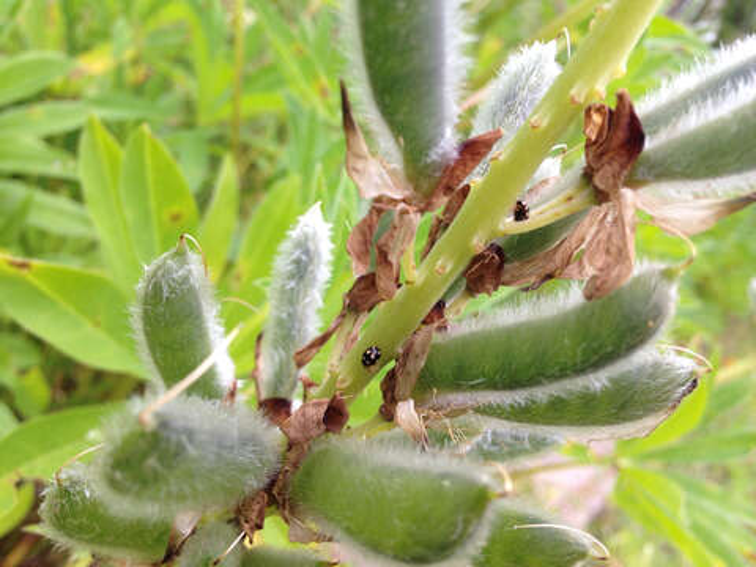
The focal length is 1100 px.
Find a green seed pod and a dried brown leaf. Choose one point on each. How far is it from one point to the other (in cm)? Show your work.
Green seed pod: pixel (585, 399), depth ~ 14.0 cm
Dried brown leaf: pixel (366, 163), depth ~ 14.4 cm
Difference in the image plane ~ 4.1 cm
Depth difference = 14.4 - 14.0 = 0.4 cm
Straight-line distance = sqrt(difference in the image plane**2 + depth difference**2) = sqrt(4.1**2 + 0.4**2) = 4.1 cm
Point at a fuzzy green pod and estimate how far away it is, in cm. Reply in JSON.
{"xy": [548, 337], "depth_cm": 13.7}
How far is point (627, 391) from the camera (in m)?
0.139
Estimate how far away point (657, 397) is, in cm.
14.0
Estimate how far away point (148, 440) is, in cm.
12.4
